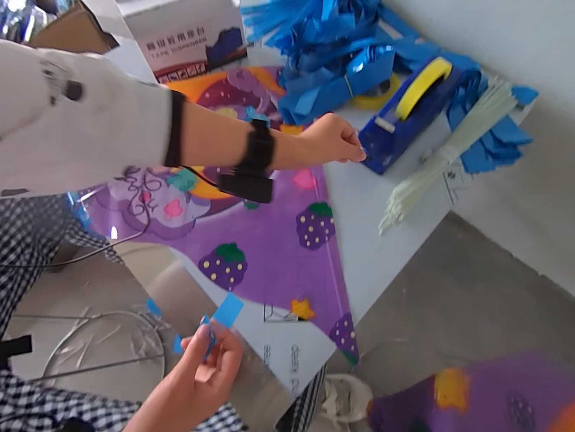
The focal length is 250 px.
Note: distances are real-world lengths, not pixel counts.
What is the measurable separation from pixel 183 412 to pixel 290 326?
0.159 meters

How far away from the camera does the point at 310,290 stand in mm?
375

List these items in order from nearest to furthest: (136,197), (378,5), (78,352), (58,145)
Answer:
(58,145) → (136,197) → (378,5) → (78,352)

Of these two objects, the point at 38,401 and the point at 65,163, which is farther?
the point at 38,401

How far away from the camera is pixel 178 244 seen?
407 mm

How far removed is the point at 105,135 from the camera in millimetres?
214

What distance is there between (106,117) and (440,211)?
1.553 ft

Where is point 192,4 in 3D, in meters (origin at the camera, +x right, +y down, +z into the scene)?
(-0.189, -0.421, 0.504)

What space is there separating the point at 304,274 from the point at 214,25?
0.517m

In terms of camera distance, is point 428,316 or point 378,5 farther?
point 428,316

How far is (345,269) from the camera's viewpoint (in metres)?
0.406

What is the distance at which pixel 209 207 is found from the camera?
17.18 inches

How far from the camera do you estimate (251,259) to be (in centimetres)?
40.0

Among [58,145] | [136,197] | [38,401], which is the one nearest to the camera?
[58,145]

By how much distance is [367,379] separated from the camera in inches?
28.37

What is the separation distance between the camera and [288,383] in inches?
12.89

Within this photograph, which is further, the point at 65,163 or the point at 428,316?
the point at 428,316

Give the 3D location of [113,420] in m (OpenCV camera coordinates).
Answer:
(-0.207, 0.243, 0.300)

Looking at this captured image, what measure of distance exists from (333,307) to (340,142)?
23.3cm

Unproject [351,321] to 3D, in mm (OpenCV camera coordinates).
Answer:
(90, 148, 357)

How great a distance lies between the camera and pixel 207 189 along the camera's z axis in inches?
17.87

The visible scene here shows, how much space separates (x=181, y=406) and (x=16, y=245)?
0.421 metres

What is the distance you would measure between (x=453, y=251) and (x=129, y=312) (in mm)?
1086
